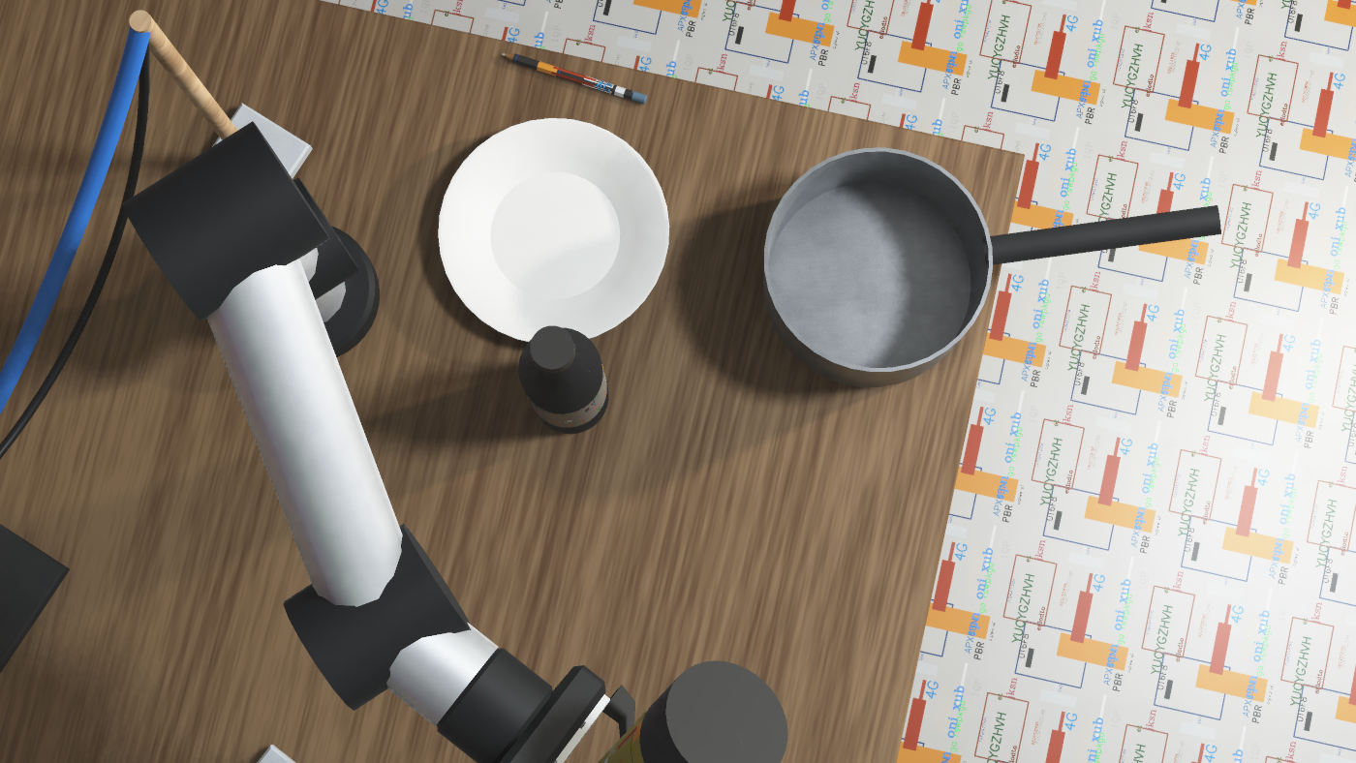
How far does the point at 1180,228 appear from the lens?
168.2cm

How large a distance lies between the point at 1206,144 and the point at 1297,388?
0.308 metres

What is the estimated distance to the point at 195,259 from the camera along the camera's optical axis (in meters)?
1.288

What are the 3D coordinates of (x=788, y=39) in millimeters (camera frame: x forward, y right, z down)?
(2750, 133, -410)

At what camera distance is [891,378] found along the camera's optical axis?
1737 millimetres

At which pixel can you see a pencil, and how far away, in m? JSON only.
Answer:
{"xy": [577, 77], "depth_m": 1.818}

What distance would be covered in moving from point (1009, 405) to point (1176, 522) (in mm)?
234

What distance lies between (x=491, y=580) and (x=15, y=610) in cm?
36.2

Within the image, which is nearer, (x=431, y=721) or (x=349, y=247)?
(x=431, y=721)

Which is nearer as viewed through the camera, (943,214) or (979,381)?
(943,214)

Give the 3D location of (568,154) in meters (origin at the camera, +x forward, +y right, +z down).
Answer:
(1.806, -0.086, -0.178)

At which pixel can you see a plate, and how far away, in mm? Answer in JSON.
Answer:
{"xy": [553, 228], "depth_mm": 1803}

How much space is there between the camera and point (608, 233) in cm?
180.2

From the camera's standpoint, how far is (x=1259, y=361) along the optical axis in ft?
8.817

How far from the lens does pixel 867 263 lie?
1797mm

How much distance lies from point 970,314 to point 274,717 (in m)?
0.613

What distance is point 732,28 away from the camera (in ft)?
9.029

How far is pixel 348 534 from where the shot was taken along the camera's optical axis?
1.376m

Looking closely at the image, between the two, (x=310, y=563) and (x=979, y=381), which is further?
(x=979, y=381)
